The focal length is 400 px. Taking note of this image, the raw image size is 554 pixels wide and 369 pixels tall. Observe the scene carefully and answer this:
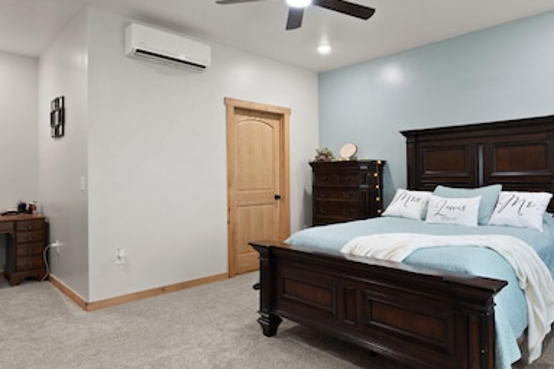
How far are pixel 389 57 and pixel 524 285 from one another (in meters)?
3.49

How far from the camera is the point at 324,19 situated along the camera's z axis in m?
3.84

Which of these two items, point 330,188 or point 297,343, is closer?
point 297,343

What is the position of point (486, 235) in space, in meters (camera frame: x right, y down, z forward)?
(1.50, 0.36, 2.75)

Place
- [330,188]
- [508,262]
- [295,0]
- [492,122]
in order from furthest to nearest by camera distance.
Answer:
[330,188] → [492,122] → [295,0] → [508,262]

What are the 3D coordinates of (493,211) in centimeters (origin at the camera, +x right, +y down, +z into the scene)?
(192, 24, 339)

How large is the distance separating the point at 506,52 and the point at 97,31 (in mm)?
3924

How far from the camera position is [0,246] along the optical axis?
518cm

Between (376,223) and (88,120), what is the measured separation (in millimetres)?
2742

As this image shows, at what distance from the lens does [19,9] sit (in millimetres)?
3814

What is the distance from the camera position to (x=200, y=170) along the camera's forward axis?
4522 mm

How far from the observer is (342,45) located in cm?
460

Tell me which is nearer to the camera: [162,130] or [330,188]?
[162,130]

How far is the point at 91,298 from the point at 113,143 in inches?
55.3

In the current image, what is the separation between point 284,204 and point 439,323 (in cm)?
348

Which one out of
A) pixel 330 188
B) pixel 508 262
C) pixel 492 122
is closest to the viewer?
pixel 508 262

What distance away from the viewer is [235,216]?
4.88m

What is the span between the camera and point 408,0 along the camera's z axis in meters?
3.39

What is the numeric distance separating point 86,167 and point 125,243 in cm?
79

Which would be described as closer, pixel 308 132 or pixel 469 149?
pixel 469 149

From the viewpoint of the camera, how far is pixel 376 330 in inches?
92.6

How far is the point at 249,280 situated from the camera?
4.69 m

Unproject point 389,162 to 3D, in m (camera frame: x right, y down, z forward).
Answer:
(1.43, -0.28, 4.93)
